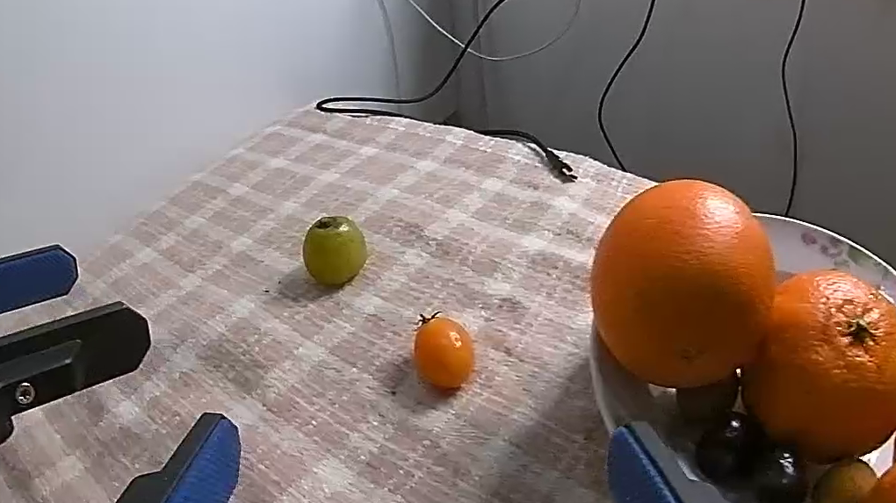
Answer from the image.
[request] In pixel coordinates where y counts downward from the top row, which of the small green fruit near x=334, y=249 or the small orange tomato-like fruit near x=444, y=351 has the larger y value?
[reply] the small orange tomato-like fruit
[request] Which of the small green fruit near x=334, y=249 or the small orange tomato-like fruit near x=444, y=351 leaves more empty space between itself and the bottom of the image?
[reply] the small green fruit
